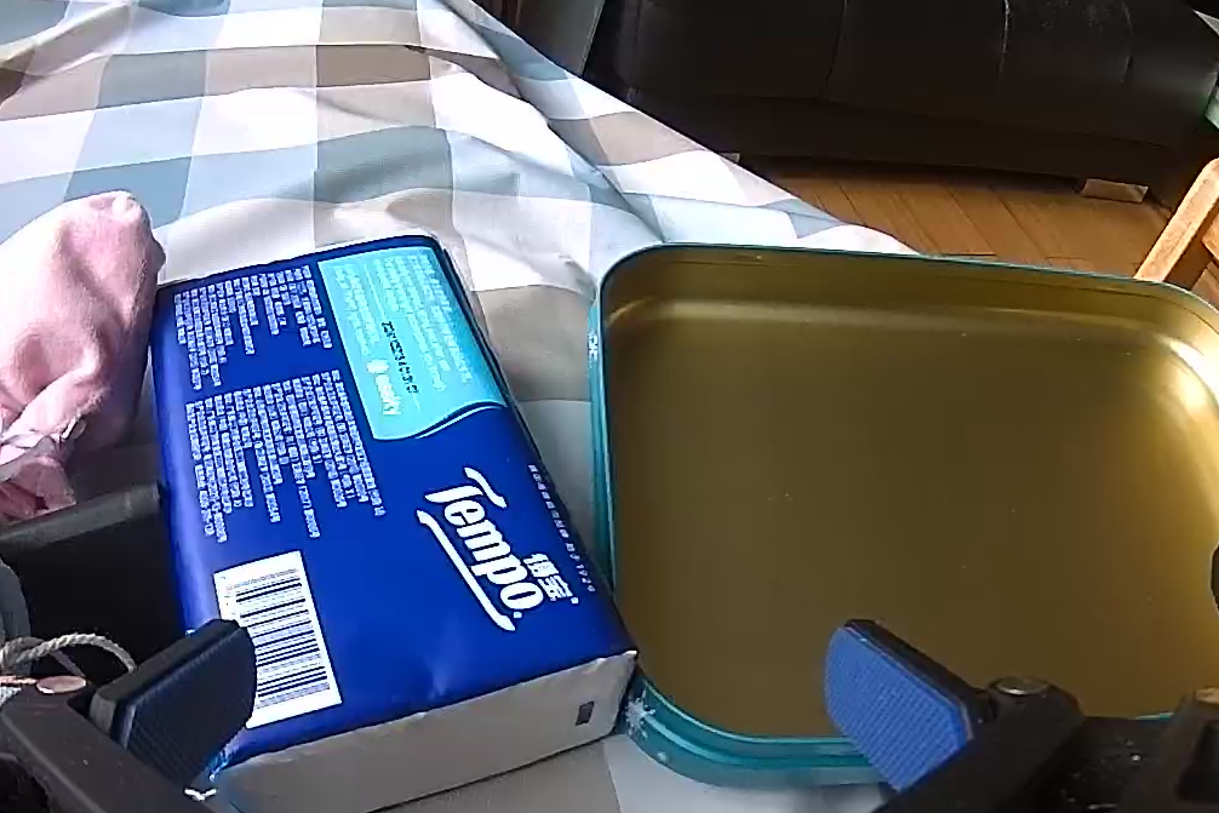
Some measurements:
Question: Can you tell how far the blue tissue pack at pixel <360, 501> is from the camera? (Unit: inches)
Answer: About 8.3 in.

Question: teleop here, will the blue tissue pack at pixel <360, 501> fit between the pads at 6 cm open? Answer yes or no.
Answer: No.

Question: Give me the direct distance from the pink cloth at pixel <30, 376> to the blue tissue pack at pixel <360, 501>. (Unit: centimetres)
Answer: About 10.7 cm.

